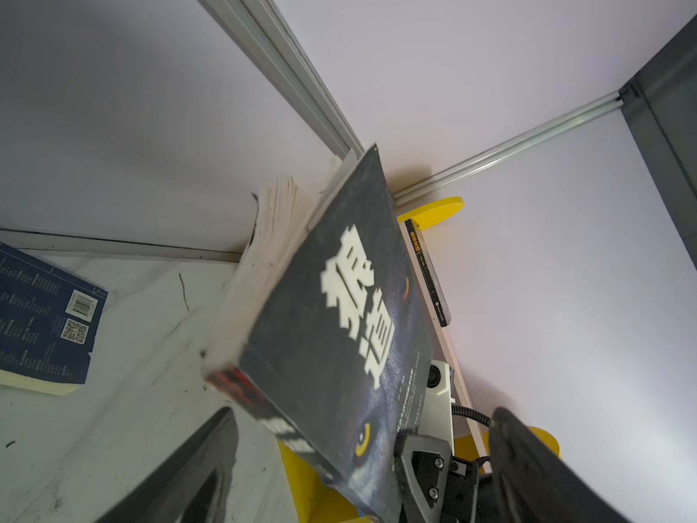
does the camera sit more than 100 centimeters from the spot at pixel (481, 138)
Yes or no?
No

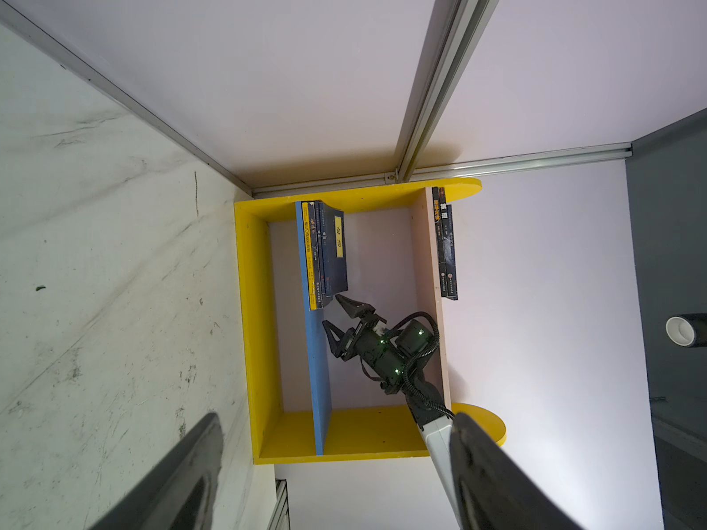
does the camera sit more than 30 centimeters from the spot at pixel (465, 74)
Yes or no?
Yes

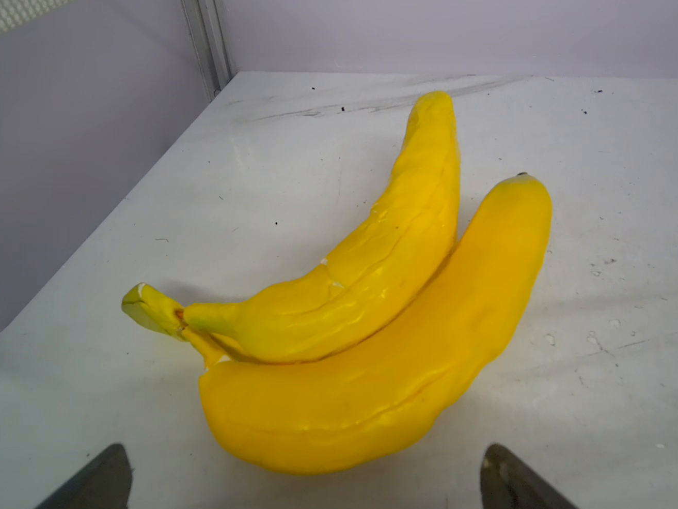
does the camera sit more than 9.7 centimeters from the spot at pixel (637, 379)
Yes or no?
Yes

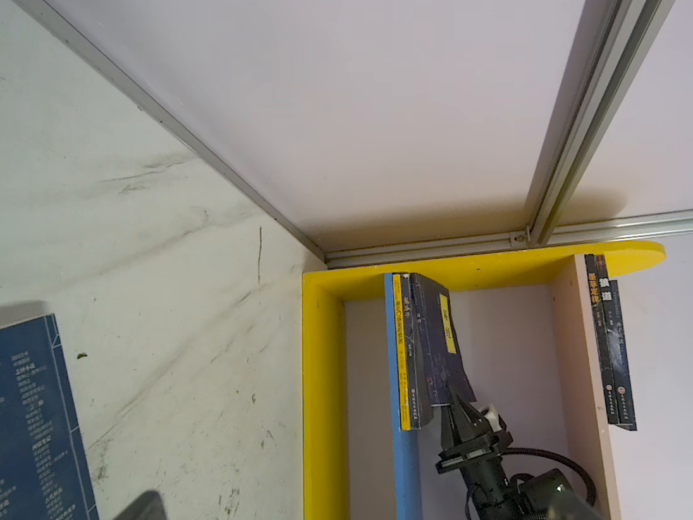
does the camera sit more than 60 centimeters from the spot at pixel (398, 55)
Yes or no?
No

